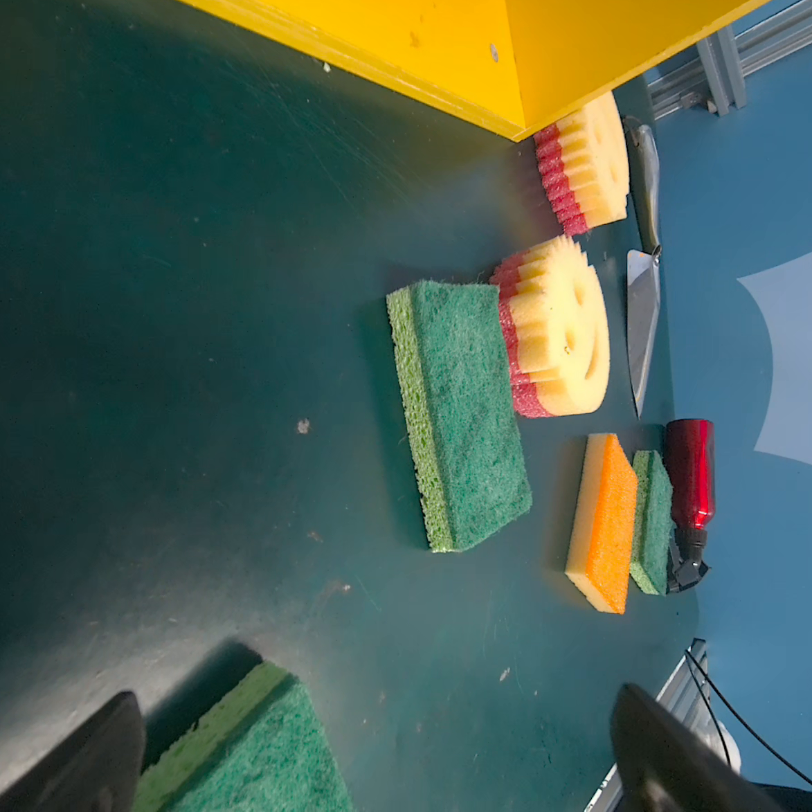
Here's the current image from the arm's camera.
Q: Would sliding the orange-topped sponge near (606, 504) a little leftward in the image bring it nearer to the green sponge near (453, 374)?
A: yes
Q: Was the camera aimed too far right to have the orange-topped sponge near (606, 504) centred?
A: no
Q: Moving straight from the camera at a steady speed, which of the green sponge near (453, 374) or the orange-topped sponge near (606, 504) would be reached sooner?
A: the green sponge
